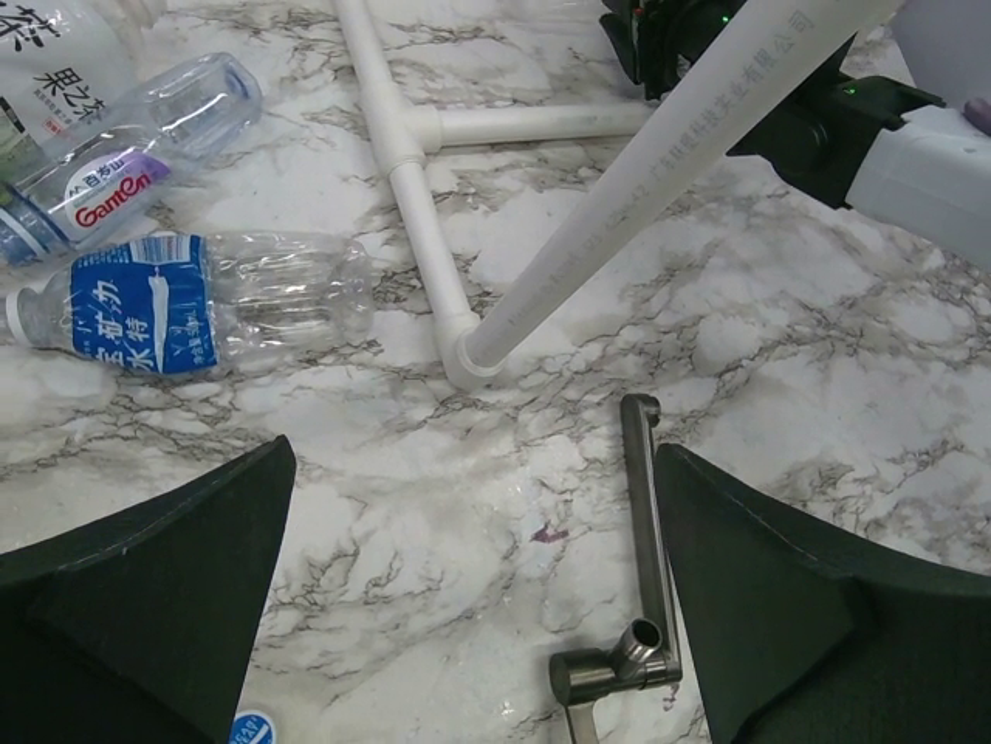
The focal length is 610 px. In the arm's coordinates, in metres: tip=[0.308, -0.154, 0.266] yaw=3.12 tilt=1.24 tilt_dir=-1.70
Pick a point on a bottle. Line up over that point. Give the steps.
Bottle: pixel (157, 135)
Going straight down, the gripper lands at: (363, 544)
Error right in the image ≈ -0.146 m
Error up in the image ≈ 0.226 m
Image right, in the arm's axes = (cos(yaw), sin(yaw)) = (cos(3.12), sin(3.12)) = (-1.000, 0.022)
Image up, in the arm's axes = (-sin(yaw), cos(yaw)) = (-0.022, -1.000)
Move = error right * image right + error up * image up = -0.146 * (-1.000, 0.022) + 0.226 * (-0.022, -1.000) = (0.141, -0.229) m
Goal = tip + move = (0.308, -0.154) + (0.141, -0.229) = (0.449, -0.383) m
Distance to move = sqrt(0.141^2 + (-0.229)^2) = 0.269 m
Lined up to begin with (within 0.02 m)? 0.269 >= 0.02, so no
